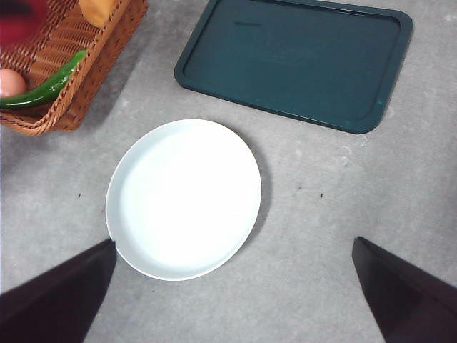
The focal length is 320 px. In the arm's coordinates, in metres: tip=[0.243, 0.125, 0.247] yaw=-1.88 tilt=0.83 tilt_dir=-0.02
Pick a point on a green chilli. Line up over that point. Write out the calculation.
Green chilli: at (44, 87)
Spot straight below the gripper: (300, 287)
Error right in the image: about -0.297 m
Error up in the image: about 0.239 m
Image right, in the arm's axes = (cos(yaw), sin(yaw)) = (cos(-1.88), sin(-1.88)) = (-0.304, -0.953)
Image up, in the arm's axes = (-sin(yaw), cos(yaw)) = (0.953, -0.304)
Move = error right * image right + error up * image up = -0.297 * (-0.304, -0.953) + 0.239 * (0.953, -0.304) = (0.318, 0.210) m
Goal = tip + move = (0.243, 0.125) + (0.318, 0.210) = (0.561, 0.335) m
Length of the move = sqrt(0.318^2 + 0.210^2) = 0.381 m
Lined up before moving (within 0.02 m)? 0.381 >= 0.02, so no
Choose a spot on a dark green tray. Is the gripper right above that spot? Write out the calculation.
Dark green tray: at (295, 61)
Spot straight below the gripper: (300, 287)
Error right in the image: about 0.016 m
Error up in the image: about 0.266 m
Image right, in the arm's axes = (cos(yaw), sin(yaw)) = (cos(-1.88), sin(-1.88)) = (-0.304, -0.953)
Image up, in the arm's axes = (-sin(yaw), cos(yaw)) = (0.953, -0.304)
Move = error right * image right + error up * image up = 0.016 * (-0.304, -0.953) + 0.266 * (0.953, -0.304) = (0.249, -0.096) m
Goal = tip + move = (0.243, 0.125) + (0.249, -0.096) = (0.492, 0.029) m
Length of the move = sqrt(0.249^2 + (-0.096)^2) = 0.267 m
Lined up (within 0.02 m)? 0.267 >= 0.02, so no
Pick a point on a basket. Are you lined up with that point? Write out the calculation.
Basket: at (68, 64)
Spot straight below the gripper: (300, 287)
Error right in the image: about -0.269 m
Error up in the image: about 0.270 m
Image right, in the arm's axes = (cos(yaw), sin(yaw)) = (cos(-1.88), sin(-1.88)) = (-0.304, -0.953)
Image up, in the arm's axes = (-sin(yaw), cos(yaw)) = (0.953, -0.304)
Move = error right * image right + error up * image up = -0.269 * (-0.304, -0.953) + 0.270 * (0.953, -0.304) = (0.339, 0.174) m
Goal = tip + move = (0.243, 0.125) + (0.339, 0.174) = (0.582, 0.299) m
Length of the move = sqrt(0.339^2 + 0.174^2) = 0.381 m
Lined up (within 0.02 m)? 0.381 >= 0.02, so no
